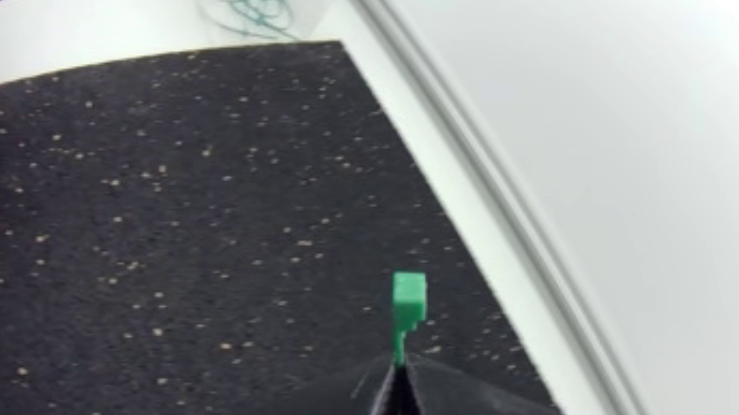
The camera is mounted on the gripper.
Q: Give me the range from the camera to point (273, 267). Give it in cm. No need to be exact. Spell it out.
A: forty-five centimetres
Q: Give me the range from the camera to point (557, 224). Give it in cm. No need to be exact. Spell it out.
A: sixty-one centimetres
Q: Give me the range from the camera to point (387, 162). Give it in cm. No need to be exact. Spell it out.
A: fifty-eight centimetres
Q: Give me the range from the camera to point (258, 65). Give it in cm. No need to be exact. Spell it out.
A: fifty-eight centimetres
Q: Give me the range from the camera to point (203, 263). Give it in cm. No need to be exact. Spell it out.
A: forty-two centimetres
Q: Give me the range from the camera to point (671, 50). Give it in cm. No need to be exact. Spell it out.
A: forty-four centimetres
Q: Depth to point (572, 250), please. Give it in cm. No need to be exact. Spell it out.
A: sixty centimetres
